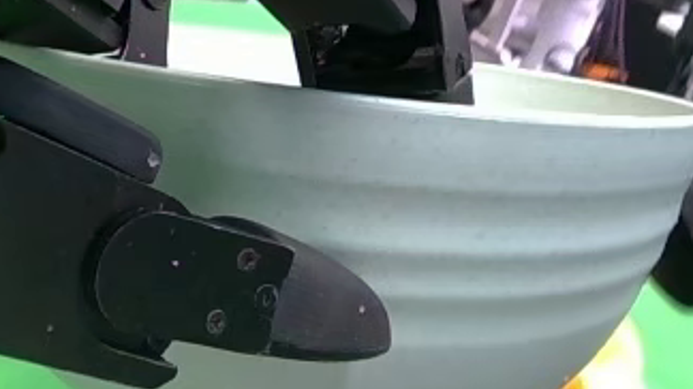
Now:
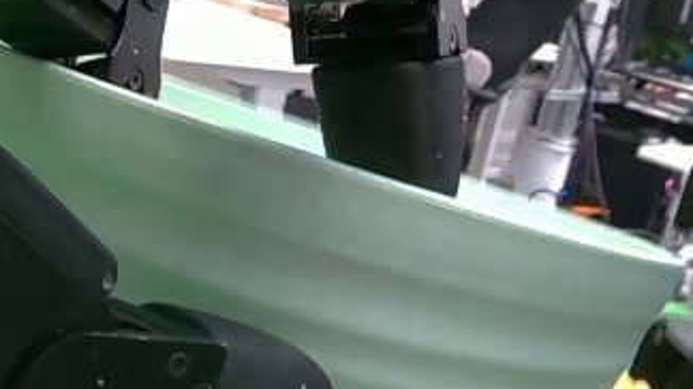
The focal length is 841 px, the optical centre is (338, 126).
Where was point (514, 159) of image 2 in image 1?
[542, 10]
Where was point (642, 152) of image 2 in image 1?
[669, 18]
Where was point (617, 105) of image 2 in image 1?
out of view
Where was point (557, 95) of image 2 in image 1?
out of view
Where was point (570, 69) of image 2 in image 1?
out of view
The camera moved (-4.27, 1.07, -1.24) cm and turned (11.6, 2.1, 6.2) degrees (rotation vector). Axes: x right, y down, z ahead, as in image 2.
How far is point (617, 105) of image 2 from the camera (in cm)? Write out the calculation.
Same point in image 1: out of view, so can't triangulate
Estimated depth ~ 314.9 cm
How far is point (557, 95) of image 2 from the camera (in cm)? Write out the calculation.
Same point in image 1: out of view, so can't triangulate
Estimated depth ~ 274.1 cm
